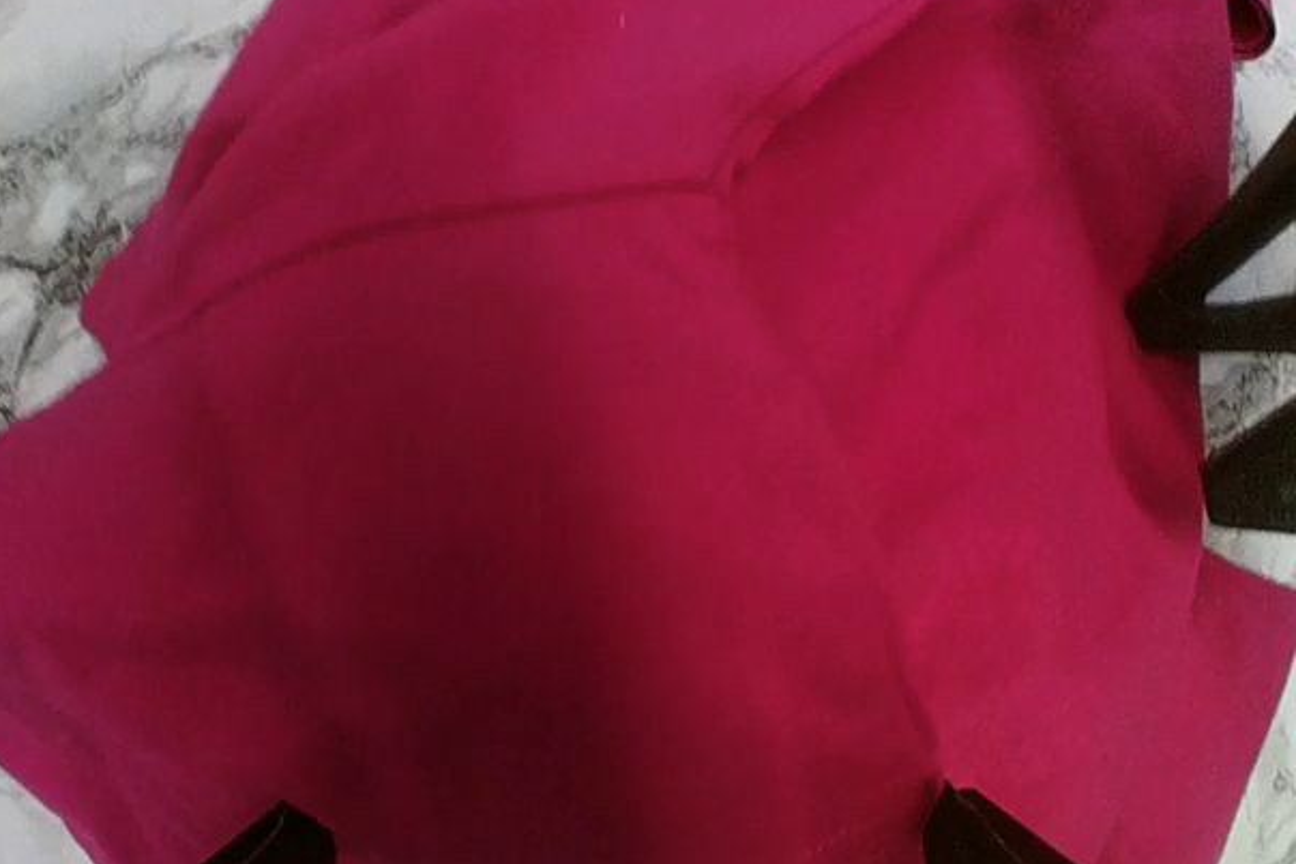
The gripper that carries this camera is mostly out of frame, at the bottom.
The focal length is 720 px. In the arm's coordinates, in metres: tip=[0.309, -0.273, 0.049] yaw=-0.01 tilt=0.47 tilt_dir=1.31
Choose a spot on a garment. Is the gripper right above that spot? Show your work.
Garment: at (593, 369)
Where the gripper would land: (606, 759)
Offset right in the picture ≈ -0.004 m
Offset up in the picture ≈ 0.066 m
Picture right, in the arm's axes = (cos(yaw), sin(yaw)) = (cos(-0.01), sin(-0.01)) = (1.000, -0.010)
Picture up, in the arm's axes = (-sin(yaw), cos(yaw)) = (0.010, 1.000)
Move = offset right × picture right + offset up × picture up = -0.004 × (1.000, -0.010) + 0.066 × (0.010, 1.000) = (-0.003, 0.066) m
New position = tip + move = (0.309, -0.273) + (-0.003, 0.066) = (0.306, -0.207) m
Distance to move = √((-0.003)² + 0.066²) = 0.066 m
Lined up (within 0.02 m)? 0.066 ≥ 0.02, so no
